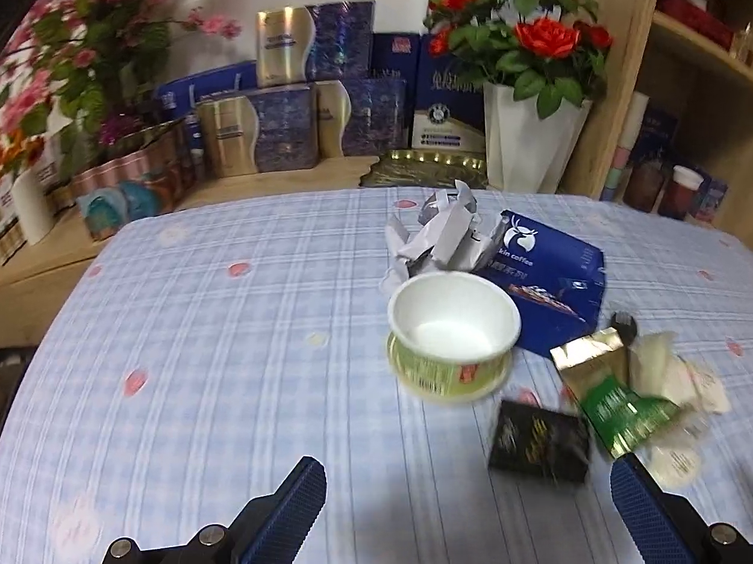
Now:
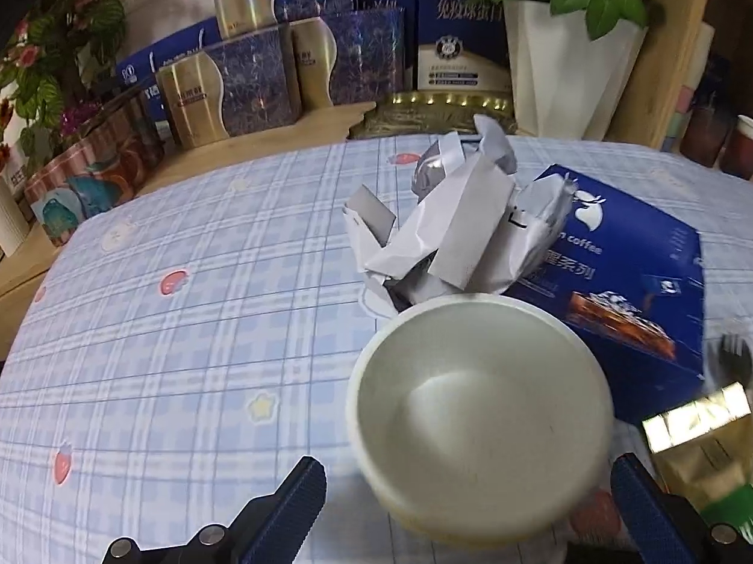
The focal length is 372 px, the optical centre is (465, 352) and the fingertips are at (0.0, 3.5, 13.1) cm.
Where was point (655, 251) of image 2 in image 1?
[570, 263]
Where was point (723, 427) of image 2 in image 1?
[604, 354]
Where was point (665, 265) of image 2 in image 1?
[577, 272]
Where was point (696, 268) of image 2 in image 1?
[599, 273]
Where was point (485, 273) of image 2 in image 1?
[456, 262]
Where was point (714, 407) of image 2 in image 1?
[596, 342]
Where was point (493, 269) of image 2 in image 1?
[461, 261]
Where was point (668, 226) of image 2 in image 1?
[581, 248]
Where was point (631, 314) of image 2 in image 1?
[548, 298]
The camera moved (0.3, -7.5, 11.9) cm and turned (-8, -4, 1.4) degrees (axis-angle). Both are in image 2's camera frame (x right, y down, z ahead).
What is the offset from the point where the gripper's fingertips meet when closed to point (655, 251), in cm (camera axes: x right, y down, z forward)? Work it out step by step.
Same point in image 1: (570, 263)
Lens distortion: too large to triangulate
Estimated depth ≈ 21.4 cm
Right of the camera ≈ 12.4 cm
Down from the camera ≈ -6.6 cm
From the fingertips = (right, down, depth) - fingertips = (12.4, -6.6, 21.4) - (0.0, 3.5, 13.1) = (12.4, -10.1, 8.3) cm
Is that point where the fingertips would close? no
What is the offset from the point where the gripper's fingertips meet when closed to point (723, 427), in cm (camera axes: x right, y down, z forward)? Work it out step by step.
Same point in image 1: (604, 354)
Lens distortion: too large to triangulate
Estimated depth ≈ 13.7 cm
Right of the camera ≈ 11.8 cm
Down from the camera ≈ 3.4 cm
From the fingertips = (right, down, depth) - fingertips = (11.8, 3.4, 13.7) - (0.0, 3.5, 13.1) = (11.8, -0.1, 0.6) cm
Is that point where the fingertips would close? no
